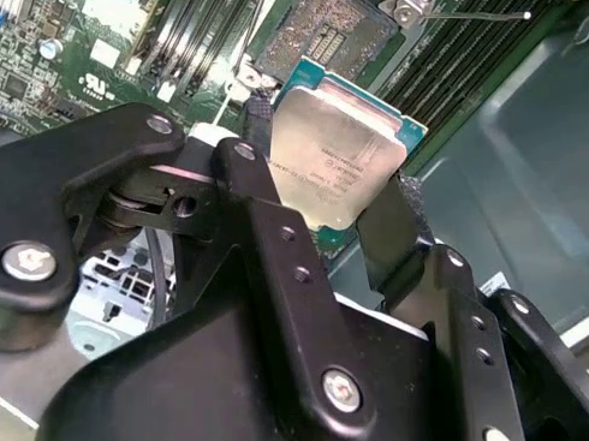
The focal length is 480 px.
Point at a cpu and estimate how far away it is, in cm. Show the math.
Pixel: (339, 147)
Edges: (273, 119), (383, 186)
Size in pixels = sqrt((383 - 273)^2 + (186 - 119)^2) = 129 px
Physical size: about 4.1 cm
Depth = focal length * physical size / size in pixels = 480 * 4.1 / 129 = 15.3 cm
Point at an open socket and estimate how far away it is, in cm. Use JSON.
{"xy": [332, 23], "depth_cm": 23.5}
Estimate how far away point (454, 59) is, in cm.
24.6
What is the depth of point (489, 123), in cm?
25.3
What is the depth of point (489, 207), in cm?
21.9
